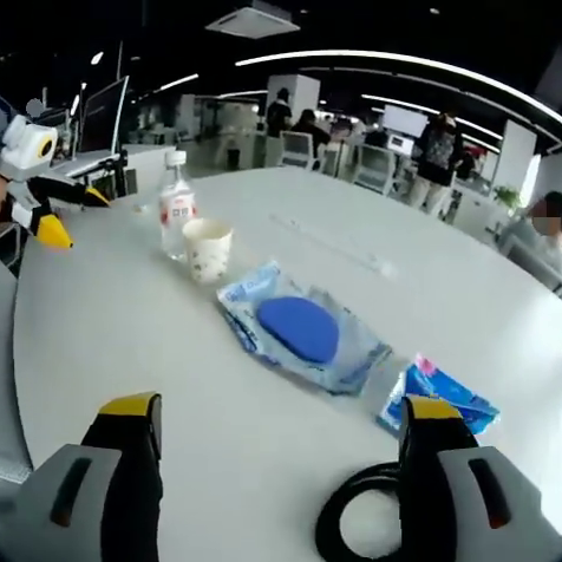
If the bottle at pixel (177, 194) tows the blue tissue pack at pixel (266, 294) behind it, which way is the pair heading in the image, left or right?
Left.
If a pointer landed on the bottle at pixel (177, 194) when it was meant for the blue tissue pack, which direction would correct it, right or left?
Right.
